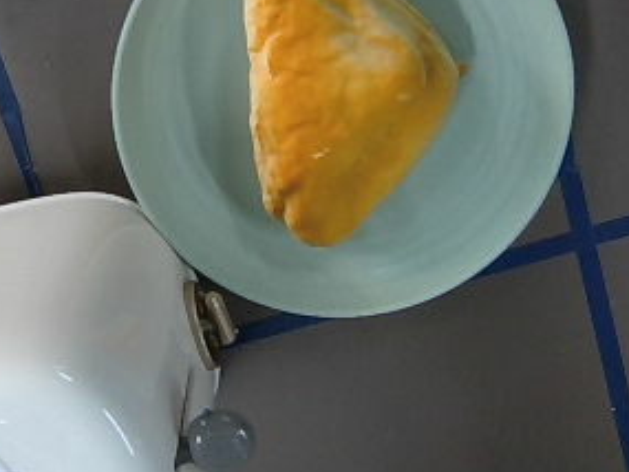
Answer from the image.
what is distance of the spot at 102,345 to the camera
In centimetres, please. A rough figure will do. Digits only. 35
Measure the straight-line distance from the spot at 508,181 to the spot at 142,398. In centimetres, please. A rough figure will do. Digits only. 20
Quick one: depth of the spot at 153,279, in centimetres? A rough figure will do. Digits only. 42
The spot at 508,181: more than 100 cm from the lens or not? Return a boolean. False
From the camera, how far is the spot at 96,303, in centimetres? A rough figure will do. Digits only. 37
